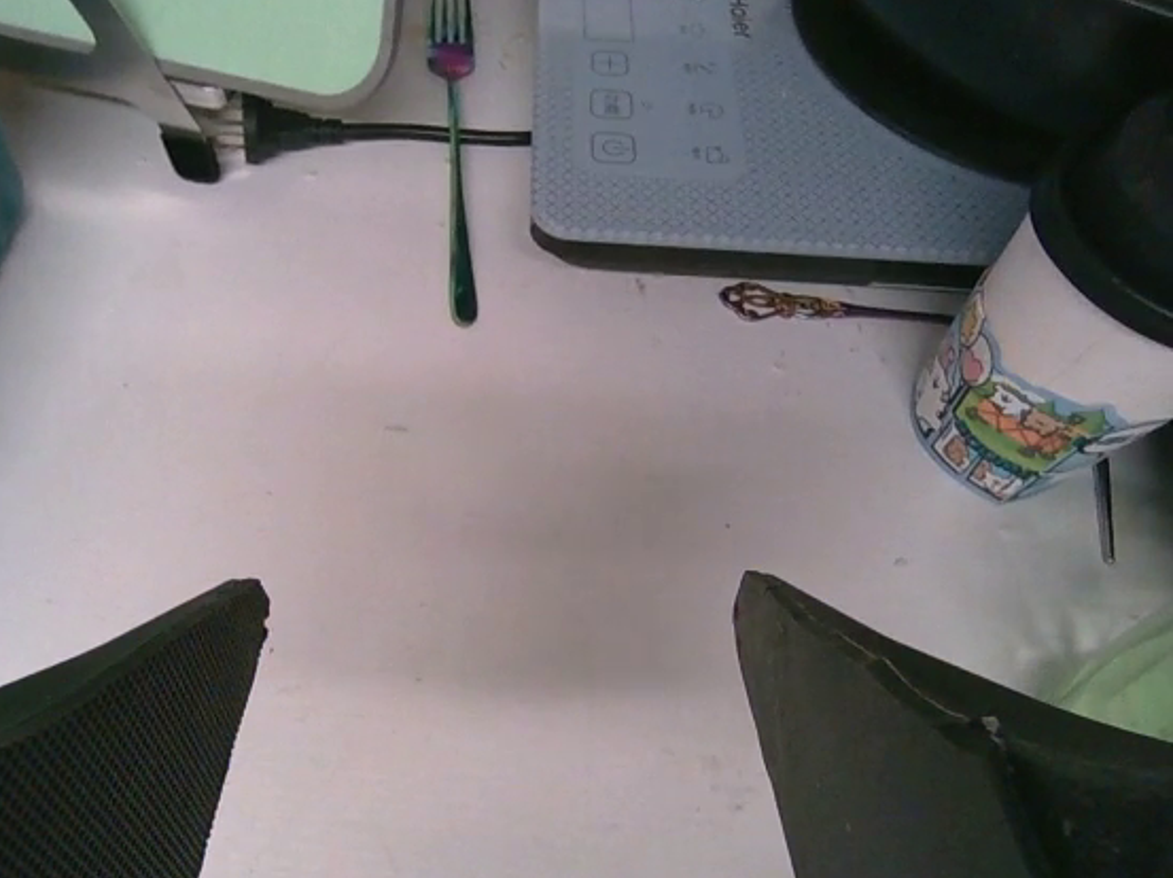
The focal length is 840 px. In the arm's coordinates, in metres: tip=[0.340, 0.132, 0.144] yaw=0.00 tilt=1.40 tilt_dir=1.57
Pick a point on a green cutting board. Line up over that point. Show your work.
Green cutting board: at (274, 41)
Going straight down, the gripper lands at: (484, 764)
Offset right in the picture ≈ -0.082 m
Offset up in the picture ≈ 0.258 m
Picture right, in the arm's axes = (cos(yaw), sin(yaw)) = (cos(0.00), sin(0.00)) = (1.000, 0.000)
Picture up, in the arm's axes = (-sin(yaw), cos(yaw)) = (0.000, 1.000)
Move = offset right · picture right + offset up · picture up = -0.082 · (1.000, 0.000) + 0.258 · (0.000, 1.000) = (-0.082, 0.258) m
New position = tip + move = (0.340, 0.132) + (-0.082, 0.258) = (0.258, 0.390) m
Distance to move = √((-0.082)² + 0.258²) = 0.271 m
Lined up before moving (within 0.02 m)? 0.271 ≥ 0.02, so no
